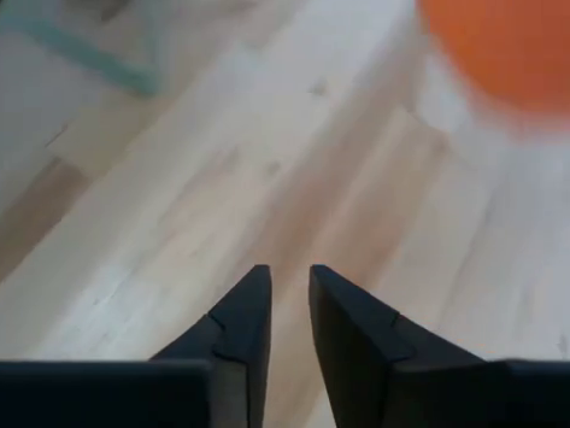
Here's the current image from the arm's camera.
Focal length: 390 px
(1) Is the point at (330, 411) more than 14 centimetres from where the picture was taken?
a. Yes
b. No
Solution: a.
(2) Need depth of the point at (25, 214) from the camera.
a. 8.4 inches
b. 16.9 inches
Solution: a.
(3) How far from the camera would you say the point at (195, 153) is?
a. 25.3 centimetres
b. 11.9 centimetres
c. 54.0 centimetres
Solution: a.
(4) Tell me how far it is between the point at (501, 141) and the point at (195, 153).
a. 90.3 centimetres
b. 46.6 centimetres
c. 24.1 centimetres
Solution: c.
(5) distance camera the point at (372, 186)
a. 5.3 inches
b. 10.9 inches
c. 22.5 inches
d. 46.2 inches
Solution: b.
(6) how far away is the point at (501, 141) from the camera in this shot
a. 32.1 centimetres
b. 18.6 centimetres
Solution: a.
